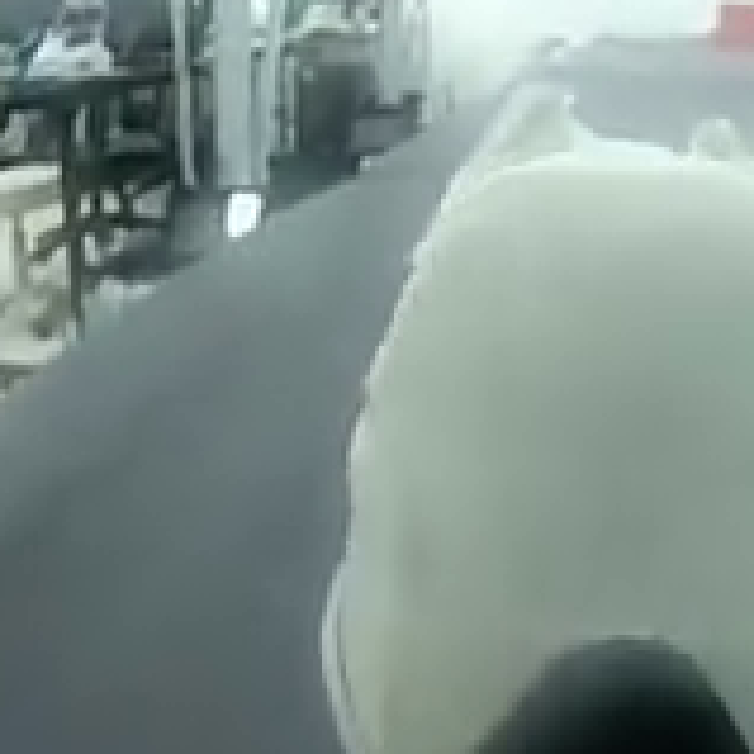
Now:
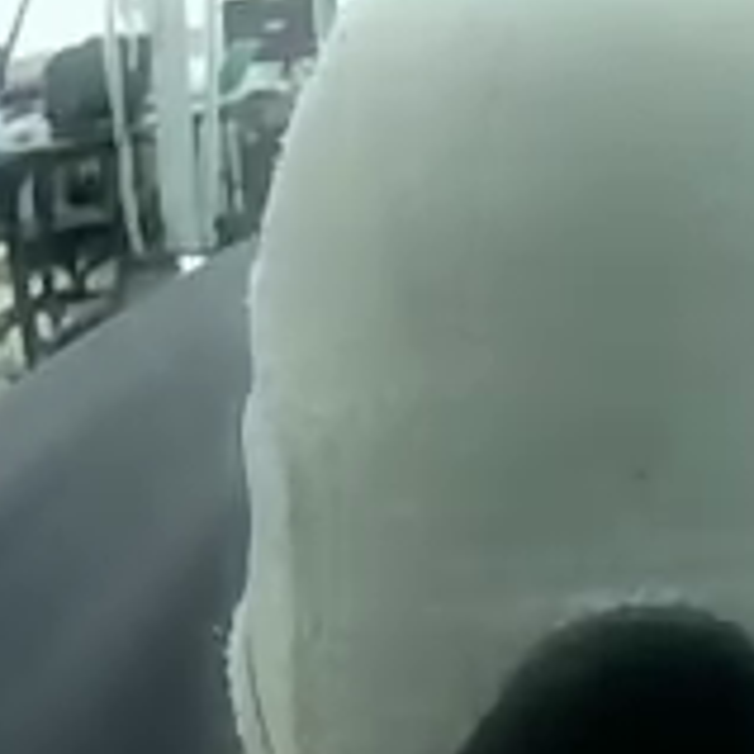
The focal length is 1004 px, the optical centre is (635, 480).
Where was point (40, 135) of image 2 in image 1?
[100, 62]
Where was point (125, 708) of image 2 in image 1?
[206, 649]
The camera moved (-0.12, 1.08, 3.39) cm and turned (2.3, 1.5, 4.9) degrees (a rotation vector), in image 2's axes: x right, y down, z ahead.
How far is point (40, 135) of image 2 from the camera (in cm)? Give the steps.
In image 1: (100, 62)
Lens distortion: too large to triangulate
Estimated depth ≈ 183.8 cm
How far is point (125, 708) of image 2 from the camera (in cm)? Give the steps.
In image 1: (206, 649)
Lens distortion: too large to triangulate
Estimated depth ≈ 16.5 cm
